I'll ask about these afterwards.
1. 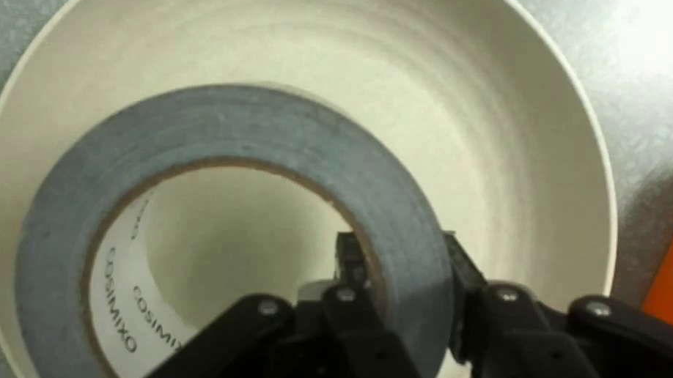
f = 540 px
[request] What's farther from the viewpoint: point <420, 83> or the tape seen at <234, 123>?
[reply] point <420, 83>
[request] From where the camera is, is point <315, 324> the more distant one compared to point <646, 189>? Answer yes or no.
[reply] no
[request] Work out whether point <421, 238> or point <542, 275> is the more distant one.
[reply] point <542, 275>
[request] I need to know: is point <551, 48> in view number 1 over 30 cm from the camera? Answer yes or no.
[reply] no
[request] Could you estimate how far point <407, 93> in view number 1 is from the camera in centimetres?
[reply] 23.1
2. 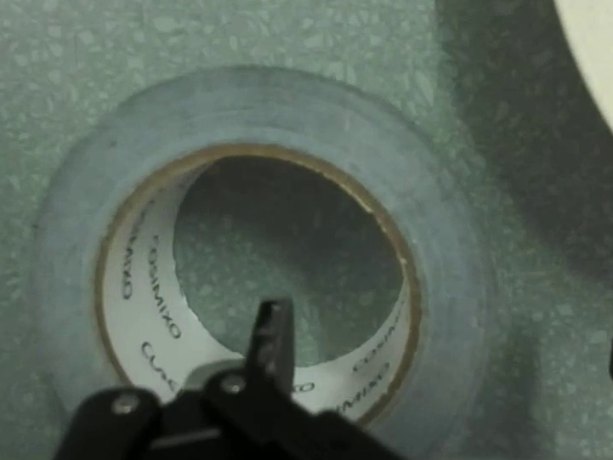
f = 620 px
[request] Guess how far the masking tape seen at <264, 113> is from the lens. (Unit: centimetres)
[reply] 14.1
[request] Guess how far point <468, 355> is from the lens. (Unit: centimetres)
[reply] 14.9
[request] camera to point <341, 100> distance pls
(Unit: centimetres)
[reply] 13.9
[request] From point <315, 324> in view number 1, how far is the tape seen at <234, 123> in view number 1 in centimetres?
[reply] 5.3
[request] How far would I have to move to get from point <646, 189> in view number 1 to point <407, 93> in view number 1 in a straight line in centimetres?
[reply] 11.3
